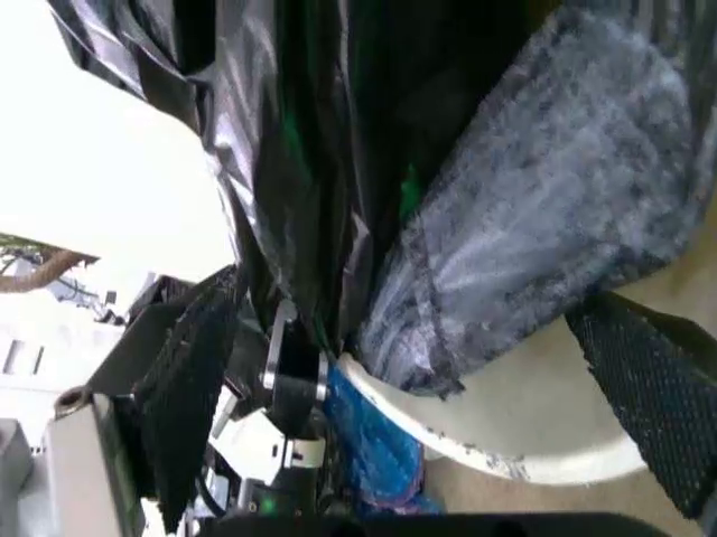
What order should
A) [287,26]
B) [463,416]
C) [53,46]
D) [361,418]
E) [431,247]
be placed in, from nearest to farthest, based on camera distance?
[287,26], [431,247], [463,416], [53,46], [361,418]

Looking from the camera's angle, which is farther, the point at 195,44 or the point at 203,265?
the point at 203,265

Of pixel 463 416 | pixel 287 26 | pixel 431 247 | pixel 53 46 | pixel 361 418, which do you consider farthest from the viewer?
pixel 361 418

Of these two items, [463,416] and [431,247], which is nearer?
[431,247]

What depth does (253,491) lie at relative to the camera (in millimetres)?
227

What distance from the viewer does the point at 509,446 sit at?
0.179m

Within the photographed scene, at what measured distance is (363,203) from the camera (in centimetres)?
12.5

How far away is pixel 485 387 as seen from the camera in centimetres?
20.5

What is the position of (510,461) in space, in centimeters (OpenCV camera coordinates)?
(7.6, 6.8, 17.5)

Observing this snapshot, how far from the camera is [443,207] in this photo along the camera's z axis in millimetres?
127

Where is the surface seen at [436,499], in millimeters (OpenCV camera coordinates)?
(163, 337, 719)

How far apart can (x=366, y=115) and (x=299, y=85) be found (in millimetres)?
21

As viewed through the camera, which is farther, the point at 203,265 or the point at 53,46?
the point at 203,265

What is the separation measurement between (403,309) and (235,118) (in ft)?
0.269

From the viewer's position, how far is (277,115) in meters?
0.105

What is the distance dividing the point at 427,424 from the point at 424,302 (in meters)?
0.095

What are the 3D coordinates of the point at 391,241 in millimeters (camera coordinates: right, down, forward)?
(15, -10, 144)

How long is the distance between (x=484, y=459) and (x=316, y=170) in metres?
0.142

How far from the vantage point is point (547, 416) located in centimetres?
17.6

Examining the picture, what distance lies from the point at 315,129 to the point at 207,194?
517mm

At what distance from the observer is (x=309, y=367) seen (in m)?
0.221

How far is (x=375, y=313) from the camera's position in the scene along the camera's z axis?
16.2 centimetres

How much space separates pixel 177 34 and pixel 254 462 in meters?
0.181
